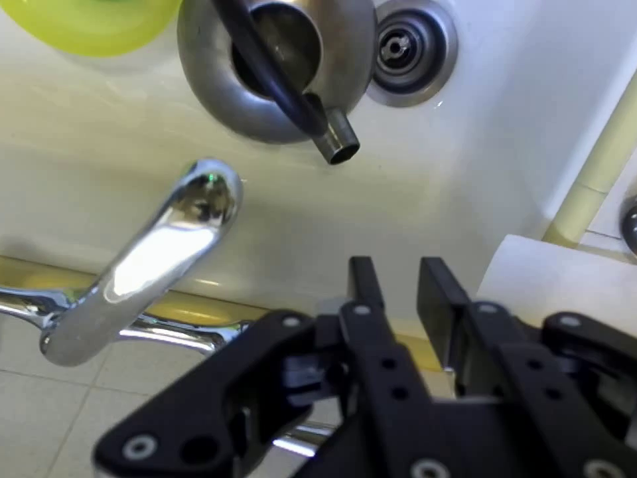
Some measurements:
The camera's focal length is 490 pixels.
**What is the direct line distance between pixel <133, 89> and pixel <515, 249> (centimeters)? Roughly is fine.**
42 cm.

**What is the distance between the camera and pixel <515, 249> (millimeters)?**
434 mm.

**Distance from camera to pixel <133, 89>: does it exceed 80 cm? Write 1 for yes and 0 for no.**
0

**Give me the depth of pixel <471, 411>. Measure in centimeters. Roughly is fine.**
9 cm.

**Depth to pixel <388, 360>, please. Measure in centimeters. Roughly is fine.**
10 cm.

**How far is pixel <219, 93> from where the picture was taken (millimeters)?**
421 mm.

